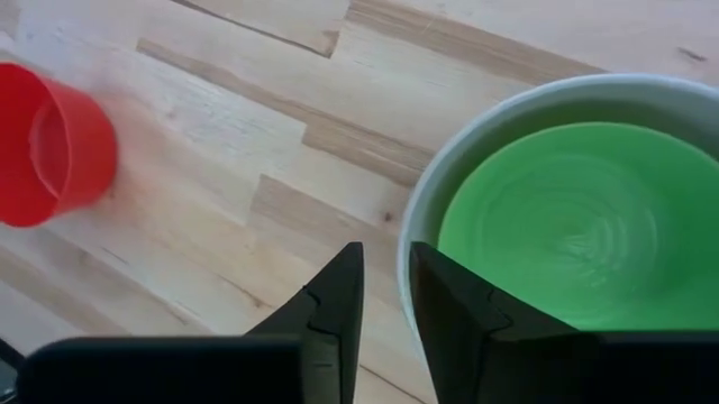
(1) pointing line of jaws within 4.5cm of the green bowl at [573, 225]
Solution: no
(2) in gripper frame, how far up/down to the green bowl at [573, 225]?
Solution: down by 2.1cm
